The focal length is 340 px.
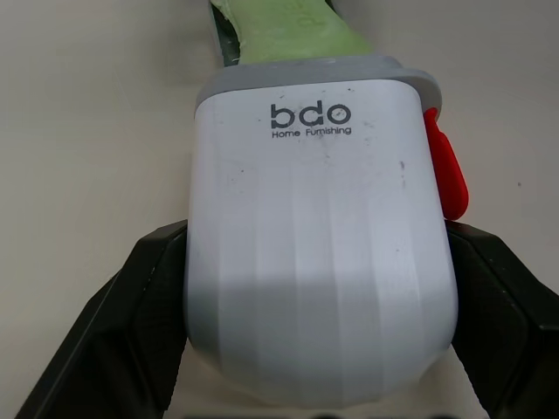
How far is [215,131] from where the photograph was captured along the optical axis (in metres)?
0.084

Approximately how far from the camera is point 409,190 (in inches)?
2.91

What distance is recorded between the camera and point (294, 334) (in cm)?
6.4

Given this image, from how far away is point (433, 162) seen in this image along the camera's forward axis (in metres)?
0.093

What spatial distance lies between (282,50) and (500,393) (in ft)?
0.349

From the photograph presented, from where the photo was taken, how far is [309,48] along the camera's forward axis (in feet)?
0.361

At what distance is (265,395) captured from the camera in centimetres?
7.0

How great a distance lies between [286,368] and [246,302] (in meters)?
0.015

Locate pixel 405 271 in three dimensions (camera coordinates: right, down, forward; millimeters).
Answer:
(25, 12, 67)

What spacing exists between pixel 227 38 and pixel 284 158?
79 mm

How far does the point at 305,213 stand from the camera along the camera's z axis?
72mm

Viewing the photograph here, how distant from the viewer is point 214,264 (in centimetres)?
7.0

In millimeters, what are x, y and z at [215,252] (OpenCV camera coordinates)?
(-13, 9, 71)

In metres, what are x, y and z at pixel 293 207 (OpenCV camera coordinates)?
(0.003, 0.000, 0.073)

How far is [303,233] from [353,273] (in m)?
0.013

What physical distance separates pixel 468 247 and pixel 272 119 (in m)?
0.053

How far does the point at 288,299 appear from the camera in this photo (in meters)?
0.065

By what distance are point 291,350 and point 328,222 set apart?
0.026m
